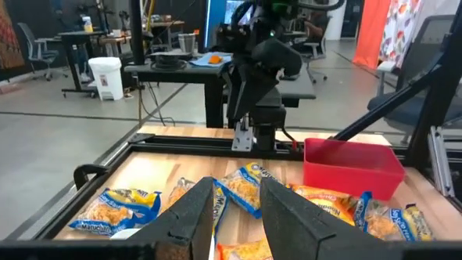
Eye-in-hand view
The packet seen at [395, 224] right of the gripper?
yes
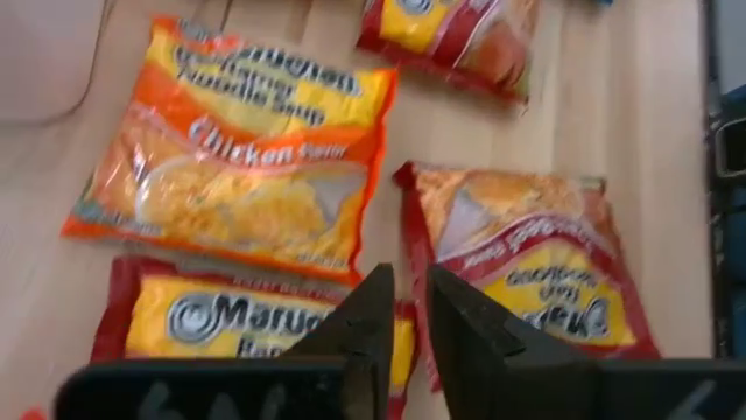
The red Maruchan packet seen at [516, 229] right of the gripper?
yes
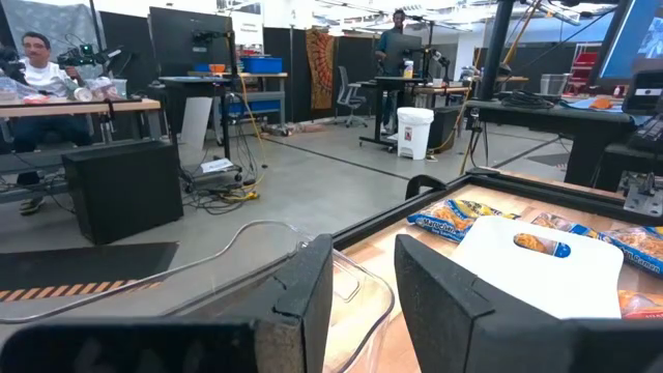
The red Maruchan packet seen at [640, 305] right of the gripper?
yes
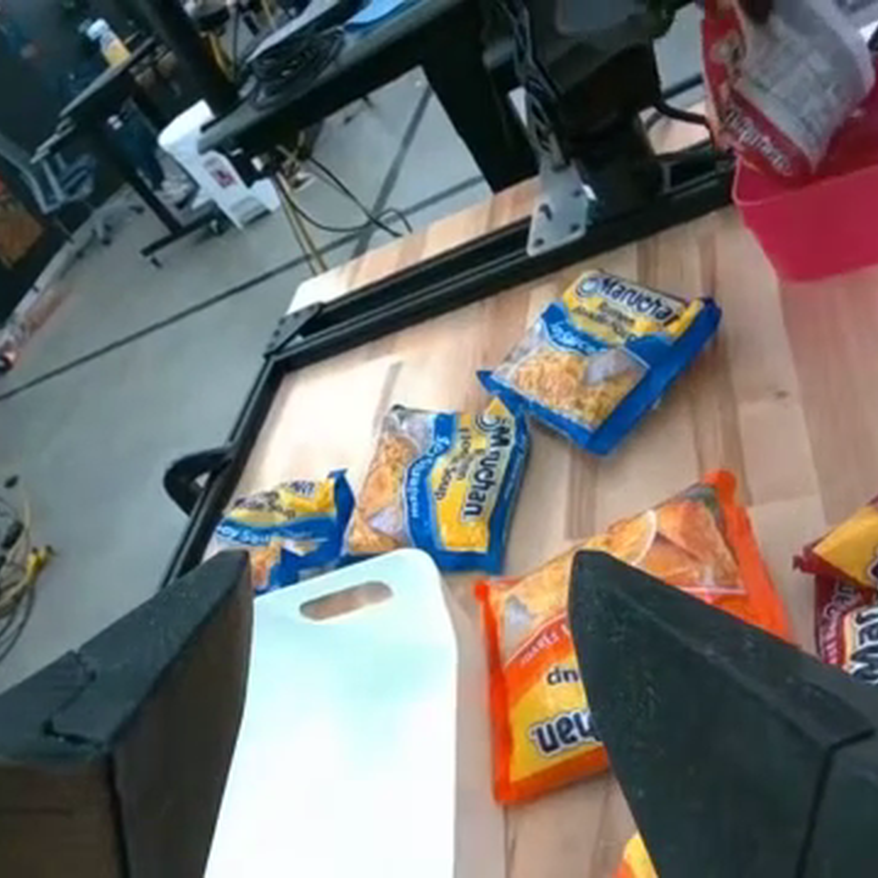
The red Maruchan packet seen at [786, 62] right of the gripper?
yes
